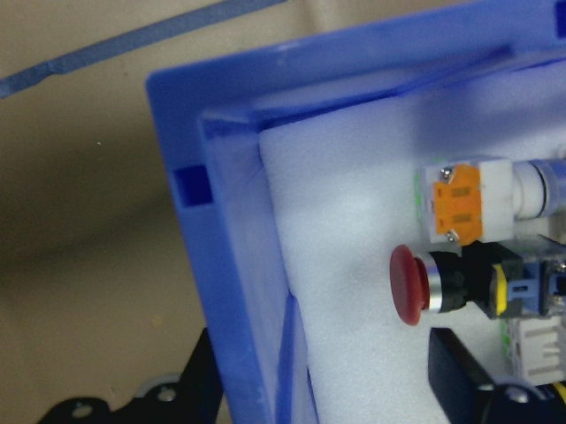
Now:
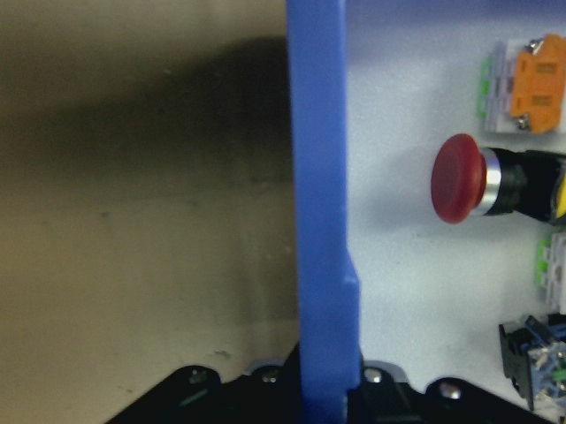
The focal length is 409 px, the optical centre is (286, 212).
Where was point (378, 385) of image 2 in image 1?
on the gripper
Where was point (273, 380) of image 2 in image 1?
on the gripper
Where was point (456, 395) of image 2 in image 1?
on the gripper
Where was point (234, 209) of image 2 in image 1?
out of view
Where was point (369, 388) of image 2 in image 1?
on the gripper
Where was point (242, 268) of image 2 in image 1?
out of view
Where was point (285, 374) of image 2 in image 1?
on the gripper
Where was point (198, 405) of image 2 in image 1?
on the gripper
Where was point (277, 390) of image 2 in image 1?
on the gripper
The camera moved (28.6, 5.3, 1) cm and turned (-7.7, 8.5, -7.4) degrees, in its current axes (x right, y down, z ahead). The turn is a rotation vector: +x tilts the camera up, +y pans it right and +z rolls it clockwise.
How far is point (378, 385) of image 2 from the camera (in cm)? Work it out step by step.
Match in image 1: it moves with the camera, so can't triangulate
Depth by eye ≈ 11.3 cm
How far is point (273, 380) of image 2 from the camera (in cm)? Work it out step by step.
Match in image 1: it moves with the camera, so can't triangulate
Depth by eye ≈ 11.4 cm
